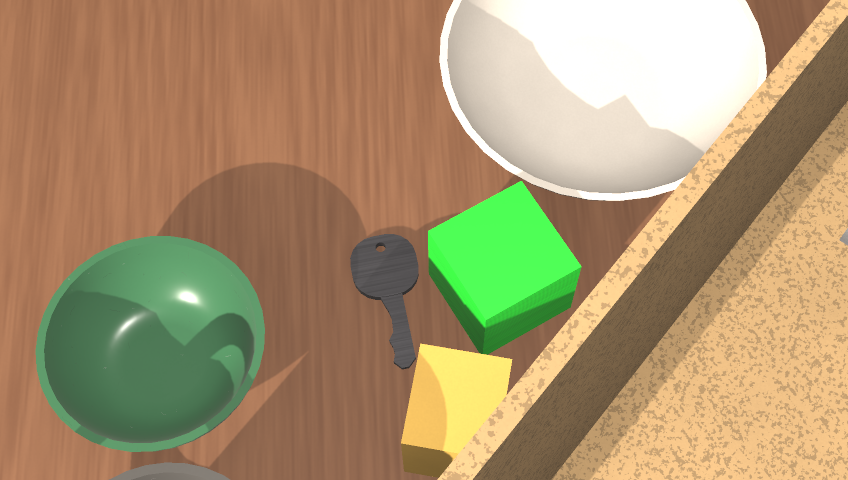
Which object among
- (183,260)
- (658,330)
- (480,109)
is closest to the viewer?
(658,330)

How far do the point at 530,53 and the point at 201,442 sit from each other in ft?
0.676

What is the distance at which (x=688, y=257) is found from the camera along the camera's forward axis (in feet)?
1.186

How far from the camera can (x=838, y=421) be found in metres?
0.447

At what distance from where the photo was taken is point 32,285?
1.561 ft

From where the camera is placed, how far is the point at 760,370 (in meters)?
0.455

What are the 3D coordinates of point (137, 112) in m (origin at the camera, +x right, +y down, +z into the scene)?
(-0.118, -0.052, 0.507)

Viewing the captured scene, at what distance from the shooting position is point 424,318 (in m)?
0.468

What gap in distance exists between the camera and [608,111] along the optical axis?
1.640 feet

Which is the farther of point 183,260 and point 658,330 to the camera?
point 183,260

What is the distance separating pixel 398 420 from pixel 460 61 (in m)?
0.145

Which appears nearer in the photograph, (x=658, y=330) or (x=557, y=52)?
(x=658, y=330)

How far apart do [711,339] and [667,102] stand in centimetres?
10.2

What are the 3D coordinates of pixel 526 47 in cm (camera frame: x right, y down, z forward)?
(4.3, -8.0, 51.3)

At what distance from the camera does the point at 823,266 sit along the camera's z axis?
472 millimetres

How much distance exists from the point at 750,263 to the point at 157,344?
0.745 ft

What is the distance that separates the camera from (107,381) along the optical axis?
0.454m
